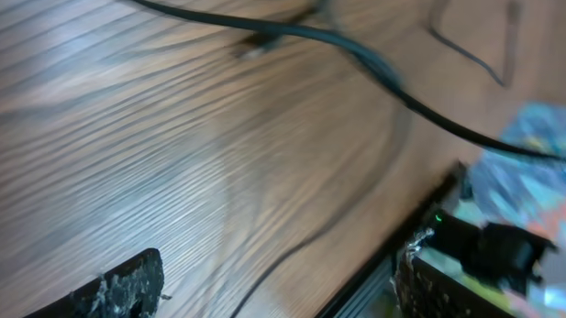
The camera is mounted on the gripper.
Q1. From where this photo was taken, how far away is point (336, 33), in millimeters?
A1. Around 249 millimeters.

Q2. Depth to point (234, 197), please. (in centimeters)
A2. I'd estimate 23.9 centimeters.

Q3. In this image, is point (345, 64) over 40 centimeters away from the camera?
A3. nope

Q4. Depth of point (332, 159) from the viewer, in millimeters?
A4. 301 millimeters from the camera.

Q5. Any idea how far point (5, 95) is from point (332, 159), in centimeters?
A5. About 24.4 centimeters apart.

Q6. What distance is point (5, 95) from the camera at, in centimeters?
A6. It's 13.6 centimeters away.

